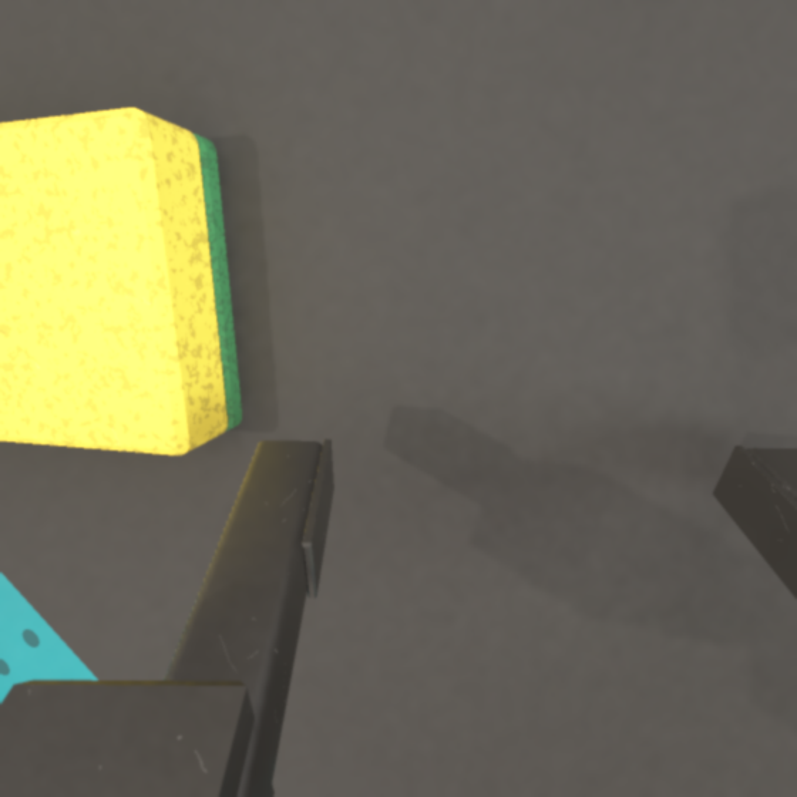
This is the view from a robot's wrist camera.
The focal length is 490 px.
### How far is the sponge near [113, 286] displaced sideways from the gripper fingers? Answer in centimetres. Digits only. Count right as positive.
-8.7

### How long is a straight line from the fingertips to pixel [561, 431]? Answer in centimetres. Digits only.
2.2

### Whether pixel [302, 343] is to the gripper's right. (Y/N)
N.

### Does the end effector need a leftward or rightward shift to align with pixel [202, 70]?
left

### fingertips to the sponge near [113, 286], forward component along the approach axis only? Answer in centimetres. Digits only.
2.6

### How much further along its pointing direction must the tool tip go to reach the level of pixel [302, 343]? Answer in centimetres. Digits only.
3.8

